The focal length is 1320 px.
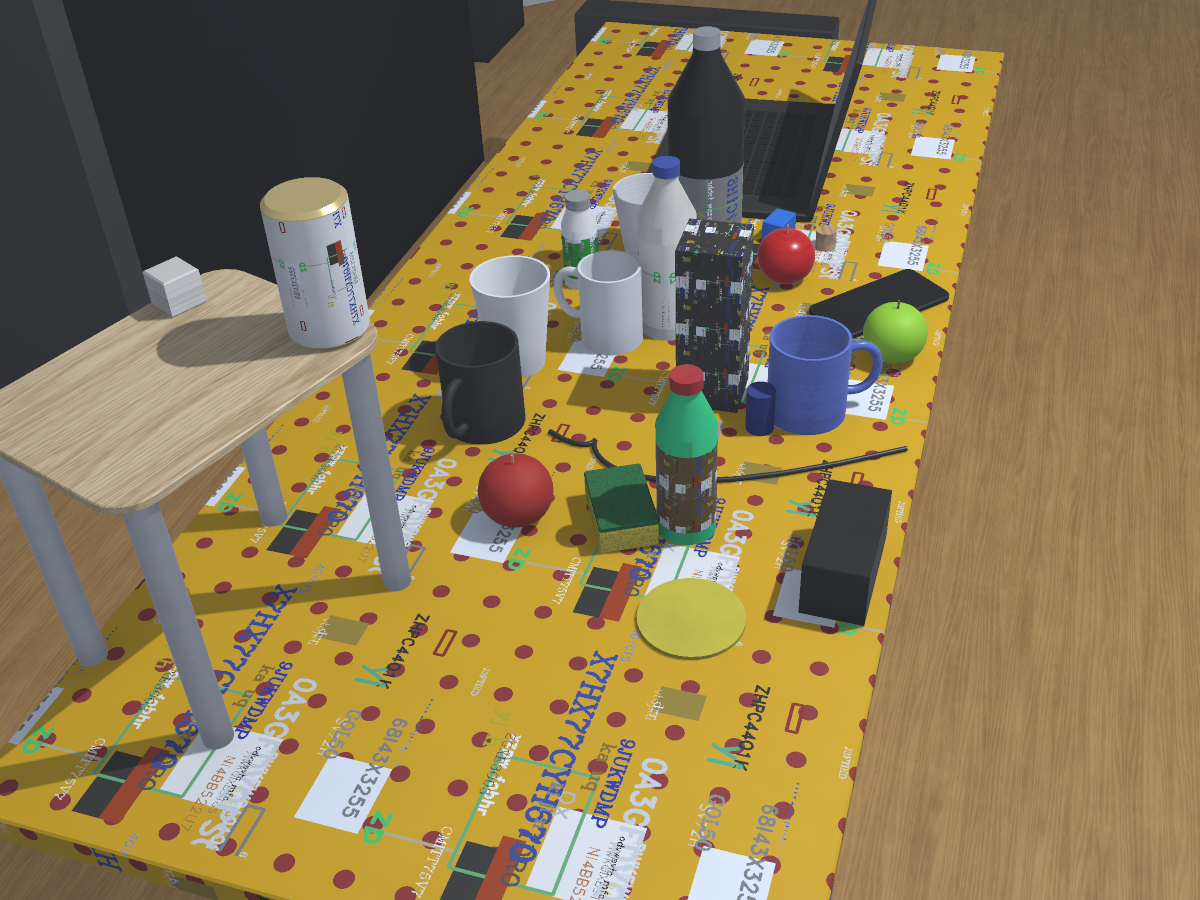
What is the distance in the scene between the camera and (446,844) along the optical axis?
100.5 centimetres

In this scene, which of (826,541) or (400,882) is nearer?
(400,882)

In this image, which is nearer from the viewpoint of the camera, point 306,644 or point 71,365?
point 71,365

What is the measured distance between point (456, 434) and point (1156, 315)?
201.1 centimetres

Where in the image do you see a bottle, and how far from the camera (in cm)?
[686,460], 119.1 cm

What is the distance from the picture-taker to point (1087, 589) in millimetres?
2197

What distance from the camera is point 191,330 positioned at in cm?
108.2

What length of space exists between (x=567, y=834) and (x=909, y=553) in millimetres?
1398

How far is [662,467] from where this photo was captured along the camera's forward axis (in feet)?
3.97

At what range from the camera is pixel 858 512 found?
46.87 inches

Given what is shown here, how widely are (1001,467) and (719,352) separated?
1255 millimetres

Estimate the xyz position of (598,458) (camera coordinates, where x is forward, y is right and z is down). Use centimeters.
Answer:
(135.8, -0.2, 0.9)

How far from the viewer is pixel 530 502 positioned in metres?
1.25

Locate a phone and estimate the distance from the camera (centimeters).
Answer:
(879, 293), 157.5 centimeters

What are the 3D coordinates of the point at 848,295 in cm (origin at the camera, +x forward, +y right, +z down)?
(157.4, 29.7, -18.5)

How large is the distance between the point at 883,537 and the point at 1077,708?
971 mm

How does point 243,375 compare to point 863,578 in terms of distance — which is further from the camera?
point 863,578

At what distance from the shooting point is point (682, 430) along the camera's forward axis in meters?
1.18

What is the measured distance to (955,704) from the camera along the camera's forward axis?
2017 mm
